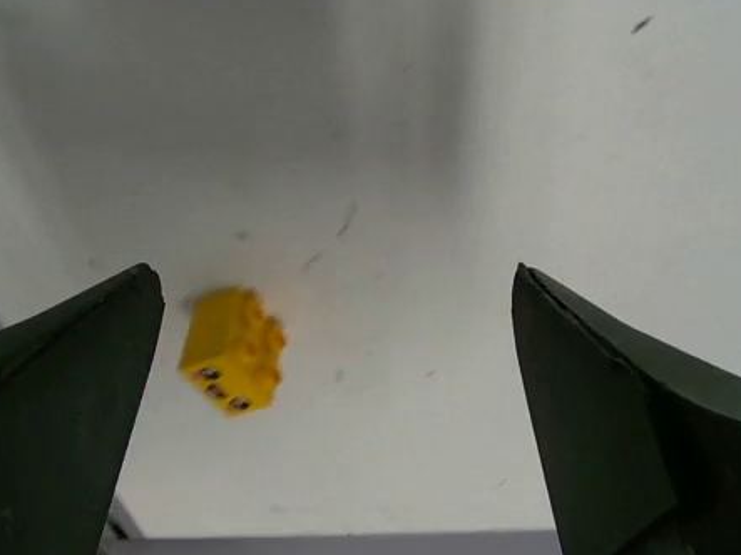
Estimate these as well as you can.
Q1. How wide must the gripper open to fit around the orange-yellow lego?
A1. Around 1.3 in across.

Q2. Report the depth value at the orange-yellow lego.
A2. Roughly 8.5 in from the viewpoint.

